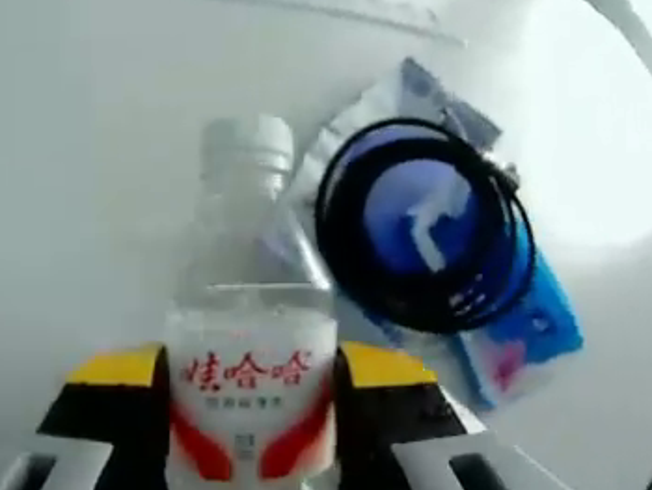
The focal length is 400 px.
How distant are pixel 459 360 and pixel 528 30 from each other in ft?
1.858

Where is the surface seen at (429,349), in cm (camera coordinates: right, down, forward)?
(6.0, 6.0, 21.7)

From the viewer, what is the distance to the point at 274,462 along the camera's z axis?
9.8 cm

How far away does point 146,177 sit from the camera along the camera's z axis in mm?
183

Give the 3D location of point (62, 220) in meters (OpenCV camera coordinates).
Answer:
(-0.123, -0.008, 0.157)

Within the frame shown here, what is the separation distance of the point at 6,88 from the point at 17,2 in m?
0.092

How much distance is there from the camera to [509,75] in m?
0.400

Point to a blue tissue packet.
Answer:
(528, 328)

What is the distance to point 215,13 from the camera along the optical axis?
0.810 ft

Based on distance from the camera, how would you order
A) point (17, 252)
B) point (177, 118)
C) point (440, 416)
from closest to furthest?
point (440, 416) < point (17, 252) < point (177, 118)

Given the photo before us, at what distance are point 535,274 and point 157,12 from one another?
30.4 centimetres

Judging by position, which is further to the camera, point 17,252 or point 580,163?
point 580,163

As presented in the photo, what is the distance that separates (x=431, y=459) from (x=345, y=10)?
1.148 ft

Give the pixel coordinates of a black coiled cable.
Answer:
(425, 226)

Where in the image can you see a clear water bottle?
(248,306)

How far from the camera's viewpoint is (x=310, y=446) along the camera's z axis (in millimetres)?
102

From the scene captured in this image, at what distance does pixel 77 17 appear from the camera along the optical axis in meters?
0.197

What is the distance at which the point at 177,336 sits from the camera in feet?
0.325

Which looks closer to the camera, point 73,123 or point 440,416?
point 440,416

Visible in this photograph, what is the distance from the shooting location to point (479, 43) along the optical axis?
0.402 metres
